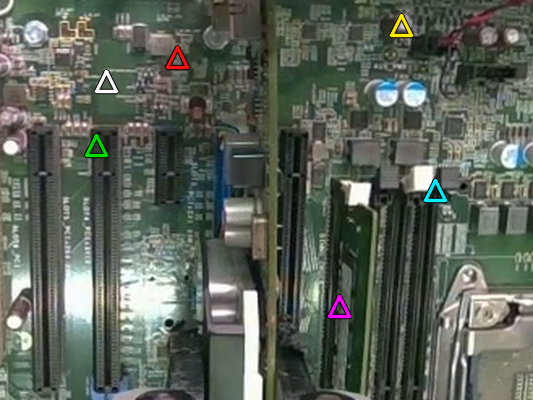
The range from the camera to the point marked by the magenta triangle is 221 mm.
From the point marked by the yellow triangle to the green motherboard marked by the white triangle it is 96 mm.
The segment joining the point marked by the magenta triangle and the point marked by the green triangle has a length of 97 mm.
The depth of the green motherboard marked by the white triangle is 203 mm.
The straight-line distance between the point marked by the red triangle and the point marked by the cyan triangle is 94 mm.
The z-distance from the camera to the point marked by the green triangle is 200 mm.
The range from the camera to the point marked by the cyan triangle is 214 mm.
